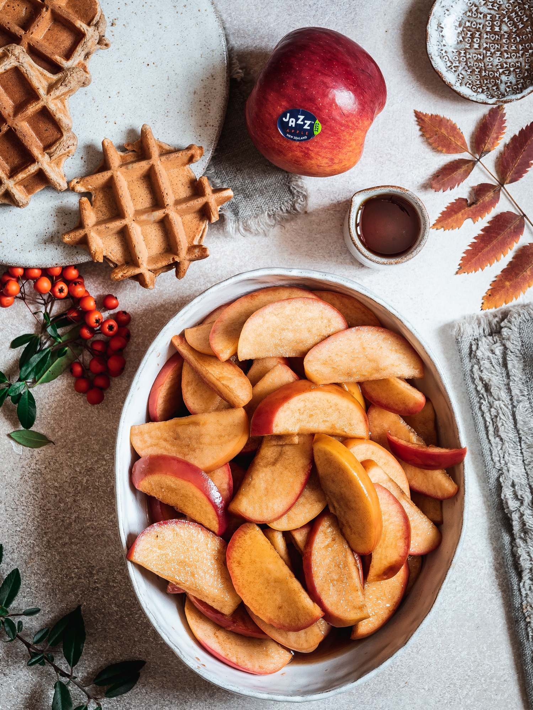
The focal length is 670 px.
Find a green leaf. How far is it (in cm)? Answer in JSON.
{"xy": [74, 637], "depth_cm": 37.8}
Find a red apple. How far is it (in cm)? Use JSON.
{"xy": [315, 102], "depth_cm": 35.0}
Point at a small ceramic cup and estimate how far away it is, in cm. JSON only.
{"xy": [361, 247], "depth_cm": 37.4}
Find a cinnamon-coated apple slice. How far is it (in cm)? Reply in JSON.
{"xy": [361, 356], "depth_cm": 34.3}
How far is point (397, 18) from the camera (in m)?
0.402
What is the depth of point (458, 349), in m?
0.404
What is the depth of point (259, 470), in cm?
33.4
